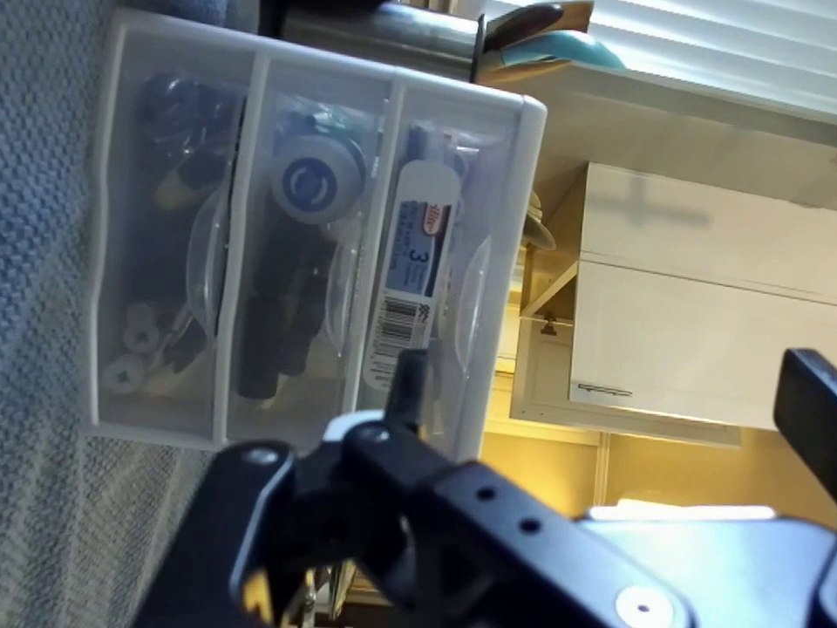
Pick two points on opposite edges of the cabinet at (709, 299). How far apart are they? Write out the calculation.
Real span ≈ 71.6 cm
Endpoints: (696, 426), (722, 189)
Apparent span = √((722 - 696)² + (426 - 189)²) = 238 px
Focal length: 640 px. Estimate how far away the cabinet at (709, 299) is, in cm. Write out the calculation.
Distance from the camera = focal length · real span / apparent span = 640 · 71.6 / 238 = 192.5 cm
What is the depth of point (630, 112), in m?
1.612
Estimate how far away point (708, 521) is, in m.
0.096
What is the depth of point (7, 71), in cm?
18.7
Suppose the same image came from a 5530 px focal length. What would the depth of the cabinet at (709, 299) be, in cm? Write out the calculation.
Distance from the camera = focal length · real span / apparent span = 5530 · 71.6 / 238 = 1663.6 cm
